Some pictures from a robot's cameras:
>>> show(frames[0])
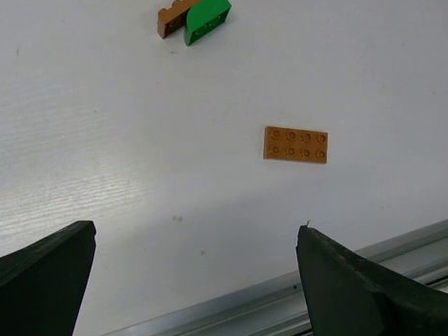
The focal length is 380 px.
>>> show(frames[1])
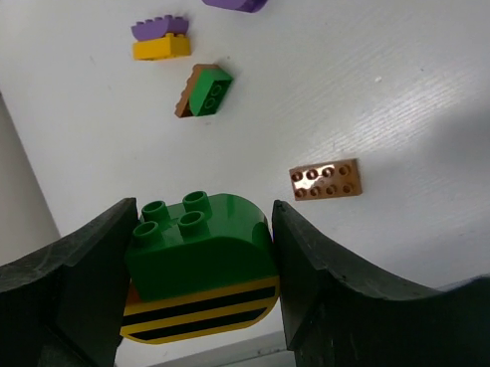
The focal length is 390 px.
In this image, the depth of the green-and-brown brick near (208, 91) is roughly 39.5 cm.
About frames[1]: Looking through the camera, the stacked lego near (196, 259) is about 12.1 cm away.
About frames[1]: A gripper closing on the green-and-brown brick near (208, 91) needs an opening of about 4.2 cm.
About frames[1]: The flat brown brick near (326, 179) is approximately 3.2 cm in width.
